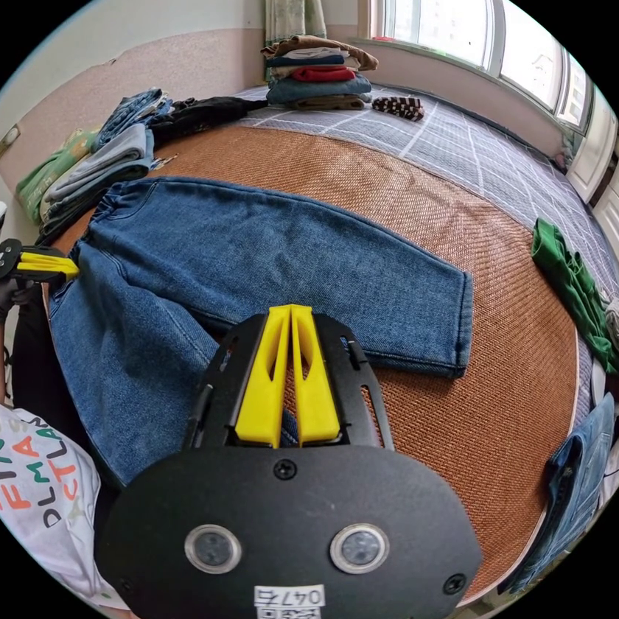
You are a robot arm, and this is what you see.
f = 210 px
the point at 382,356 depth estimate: 24.9 centimetres.
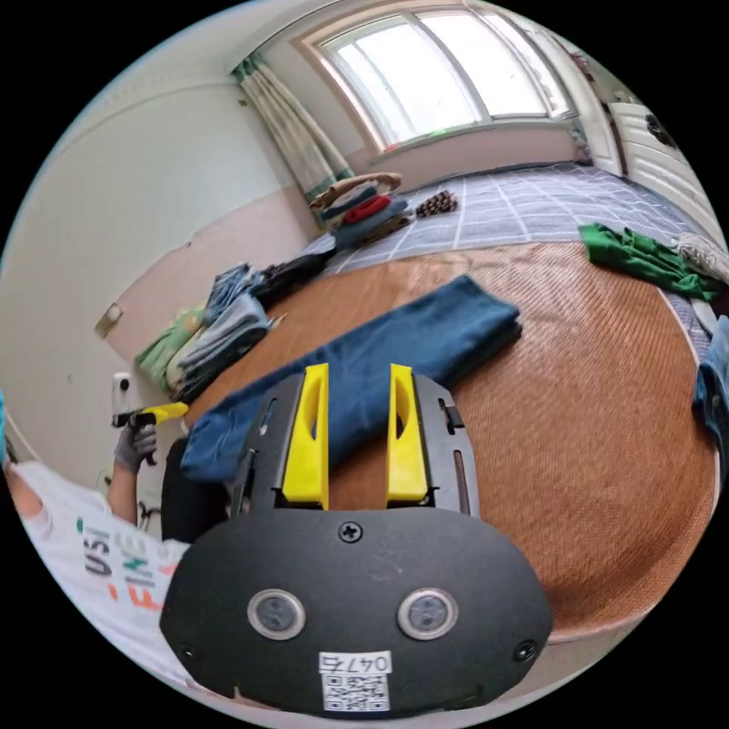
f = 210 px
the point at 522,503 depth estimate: 20.4 centimetres.
